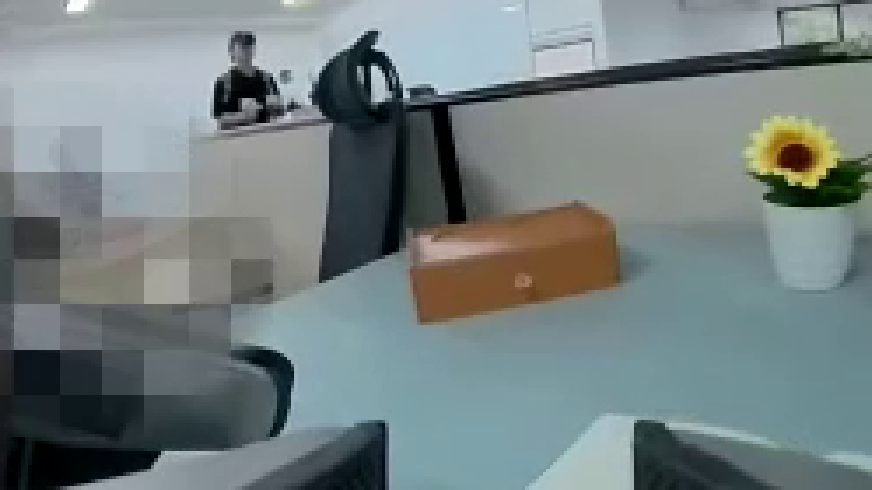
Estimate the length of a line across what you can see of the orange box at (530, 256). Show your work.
True size ≈ 23.6 cm
Opposite edges: (412, 280), (615, 239)
Size in the image = sqrt((615 - 412)^2 + (280 - 239)^2) = 207 px
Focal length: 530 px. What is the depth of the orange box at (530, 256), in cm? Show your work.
Distance from the camera = focal length * true size / size in the image = 530 * 23.6 / 207 = 60.4 cm
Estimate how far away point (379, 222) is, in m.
0.885
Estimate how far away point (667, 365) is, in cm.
43.2
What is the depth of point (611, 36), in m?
5.516
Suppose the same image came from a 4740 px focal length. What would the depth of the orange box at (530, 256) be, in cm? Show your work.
Distance from the camera = focal length * true size / size in the image = 4740 * 23.6 / 207 = 540.4 cm
